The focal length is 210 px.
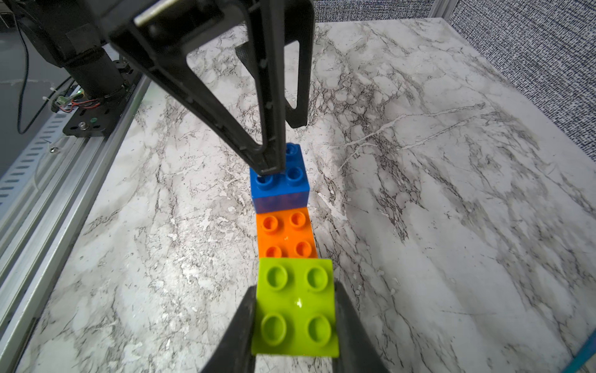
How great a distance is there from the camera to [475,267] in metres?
0.229

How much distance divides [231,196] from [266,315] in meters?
0.209

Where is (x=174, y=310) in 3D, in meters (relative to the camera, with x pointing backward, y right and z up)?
(-0.207, -0.115, -0.120)

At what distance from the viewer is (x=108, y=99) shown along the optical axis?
1.163 feet

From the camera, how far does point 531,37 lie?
1.320 feet

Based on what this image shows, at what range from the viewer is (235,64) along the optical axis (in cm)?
43.3

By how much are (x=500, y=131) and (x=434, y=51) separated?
23.9cm

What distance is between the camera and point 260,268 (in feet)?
0.291

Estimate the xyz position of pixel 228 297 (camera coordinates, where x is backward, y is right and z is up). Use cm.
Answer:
(-21.3, -6.4, -11.1)

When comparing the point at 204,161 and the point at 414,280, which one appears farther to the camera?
the point at 204,161

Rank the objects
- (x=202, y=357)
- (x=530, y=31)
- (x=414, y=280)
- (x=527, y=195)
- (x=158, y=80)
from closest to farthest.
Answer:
(x=158, y=80) < (x=202, y=357) < (x=414, y=280) < (x=527, y=195) < (x=530, y=31)

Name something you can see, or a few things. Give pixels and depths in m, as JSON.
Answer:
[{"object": "lime brick", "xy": [294, 306], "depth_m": 0.082}, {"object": "blue brick", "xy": [280, 190], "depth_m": 0.112}, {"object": "orange brick", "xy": [285, 233], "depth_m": 0.116}]

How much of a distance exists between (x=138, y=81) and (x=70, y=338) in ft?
1.253

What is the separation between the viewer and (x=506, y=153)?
0.314 m

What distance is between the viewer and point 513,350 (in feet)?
0.630

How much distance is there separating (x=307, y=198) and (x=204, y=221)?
184mm

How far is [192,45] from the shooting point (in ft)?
0.239

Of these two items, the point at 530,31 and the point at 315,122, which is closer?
the point at 315,122
